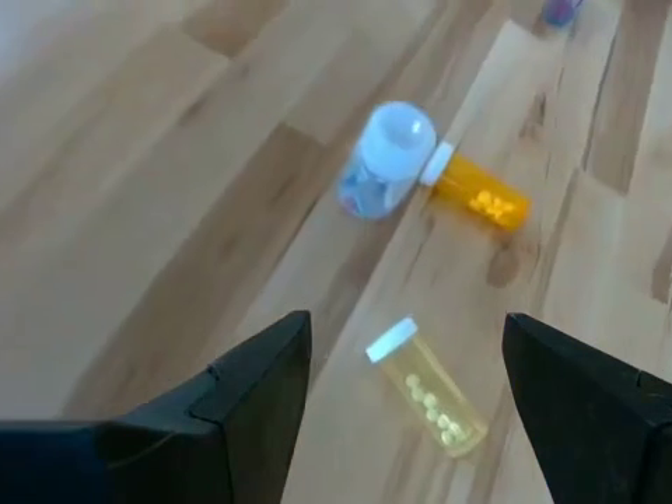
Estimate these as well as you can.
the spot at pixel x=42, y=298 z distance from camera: 8 in.
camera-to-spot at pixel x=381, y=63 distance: 12 in.
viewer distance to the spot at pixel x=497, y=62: 13 in.
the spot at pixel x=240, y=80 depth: 11 in.
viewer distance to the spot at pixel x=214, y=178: 9 in.
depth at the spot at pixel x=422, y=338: 9 in.
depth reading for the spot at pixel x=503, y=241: 10 in.
